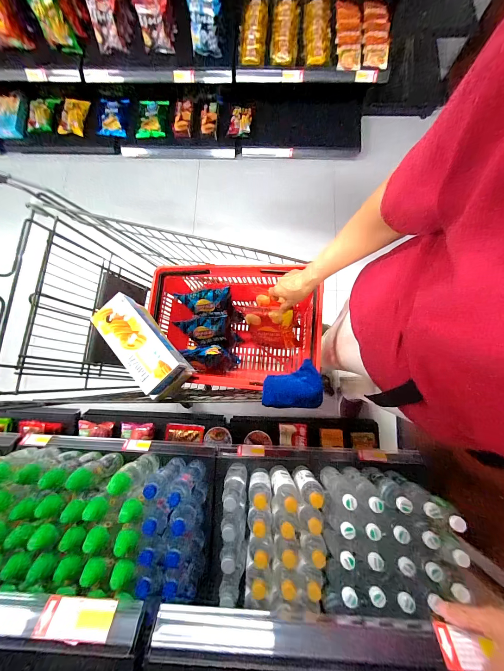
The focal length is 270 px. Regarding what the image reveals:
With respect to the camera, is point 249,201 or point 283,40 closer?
point 283,40

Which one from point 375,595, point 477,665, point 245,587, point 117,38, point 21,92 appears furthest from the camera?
point 21,92

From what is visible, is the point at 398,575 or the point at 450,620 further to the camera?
the point at 398,575

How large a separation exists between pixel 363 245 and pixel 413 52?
70.36 inches

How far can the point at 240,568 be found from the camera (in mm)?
737

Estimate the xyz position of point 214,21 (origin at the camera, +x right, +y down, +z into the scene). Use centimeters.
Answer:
(-14.5, -120.7, 102.3)

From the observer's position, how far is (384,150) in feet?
5.234

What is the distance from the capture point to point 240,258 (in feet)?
2.484

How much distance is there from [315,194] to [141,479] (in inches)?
64.72

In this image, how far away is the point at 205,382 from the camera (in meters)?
0.690

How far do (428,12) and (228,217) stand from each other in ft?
4.710

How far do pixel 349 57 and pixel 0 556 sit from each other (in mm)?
2065

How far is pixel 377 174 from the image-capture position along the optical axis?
156.6 cm

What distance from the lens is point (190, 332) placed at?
2.666 feet

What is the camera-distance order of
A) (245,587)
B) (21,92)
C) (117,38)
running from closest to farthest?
1. (245,587)
2. (117,38)
3. (21,92)

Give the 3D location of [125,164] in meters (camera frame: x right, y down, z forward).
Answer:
(-0.713, -0.967, 1.498)

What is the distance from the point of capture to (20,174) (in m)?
1.460

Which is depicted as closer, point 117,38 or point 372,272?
point 372,272

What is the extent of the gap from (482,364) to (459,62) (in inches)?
88.36

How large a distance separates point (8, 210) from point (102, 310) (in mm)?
328

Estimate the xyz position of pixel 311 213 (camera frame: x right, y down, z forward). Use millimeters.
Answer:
(352, -731, 1587)

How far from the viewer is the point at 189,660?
0.318 m

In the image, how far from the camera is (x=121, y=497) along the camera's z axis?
0.739 meters
